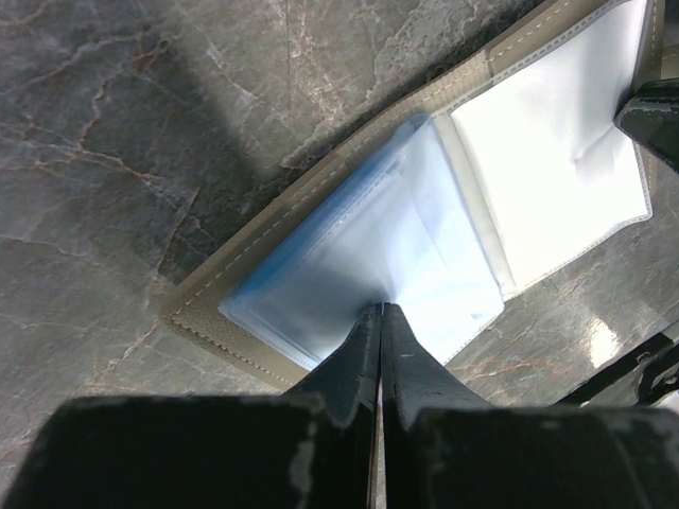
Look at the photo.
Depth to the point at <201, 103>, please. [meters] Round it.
I'd say 0.10 m.

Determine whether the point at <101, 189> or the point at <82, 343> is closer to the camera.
The point at <101, 189> sits closer.

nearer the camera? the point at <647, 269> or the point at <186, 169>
The point at <186, 169> is nearer the lens.

